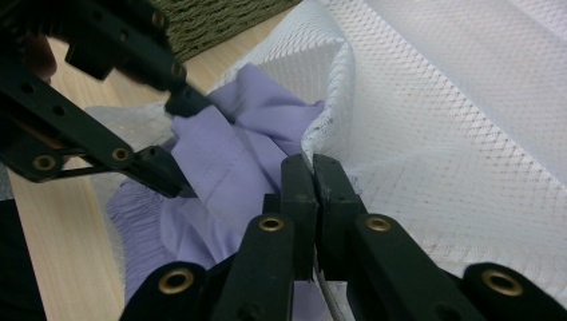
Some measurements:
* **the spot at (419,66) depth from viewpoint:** 250 millimetres
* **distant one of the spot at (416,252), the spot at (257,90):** The spot at (257,90)
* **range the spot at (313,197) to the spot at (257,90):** 86 millimetres
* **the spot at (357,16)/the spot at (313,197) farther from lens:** The spot at (357,16)
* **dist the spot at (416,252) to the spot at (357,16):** 279 millimetres
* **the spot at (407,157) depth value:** 221 millimetres
